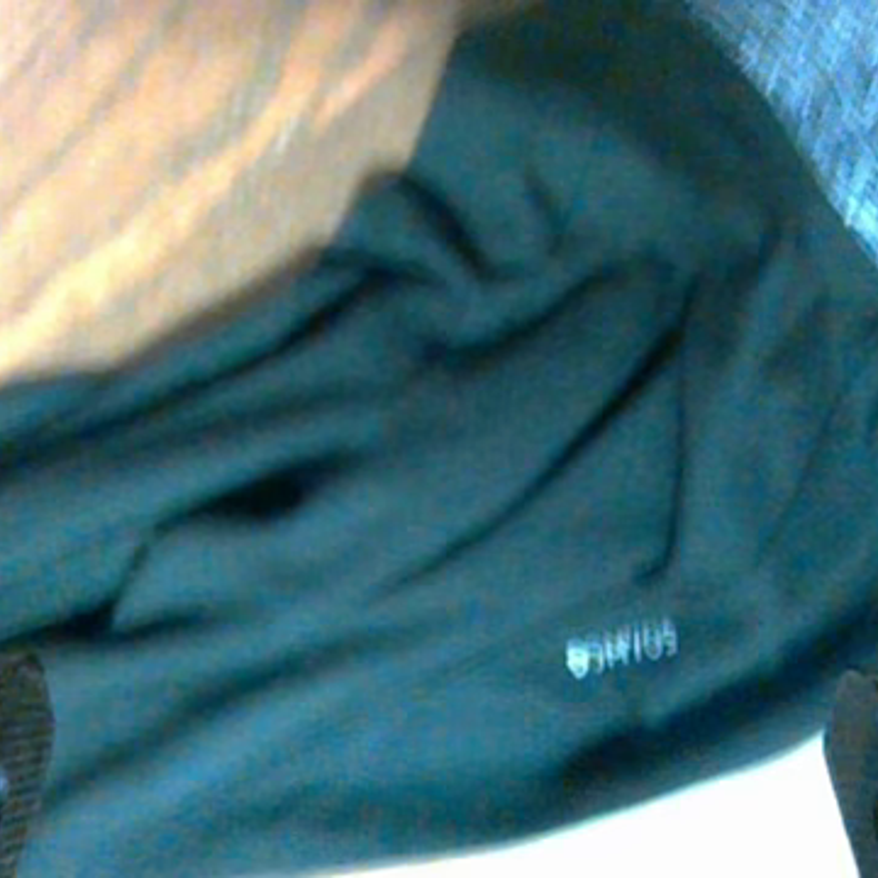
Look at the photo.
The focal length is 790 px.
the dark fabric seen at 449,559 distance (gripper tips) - 0.161 m
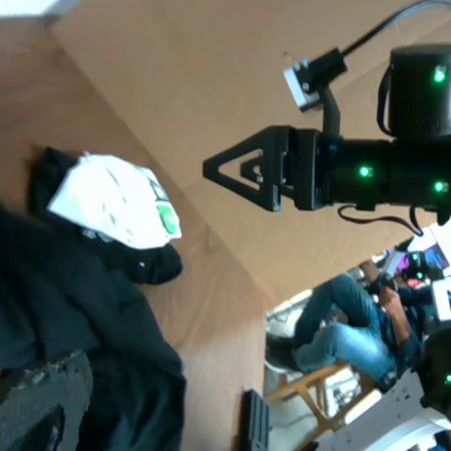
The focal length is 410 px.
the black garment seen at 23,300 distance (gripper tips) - 0.403 m
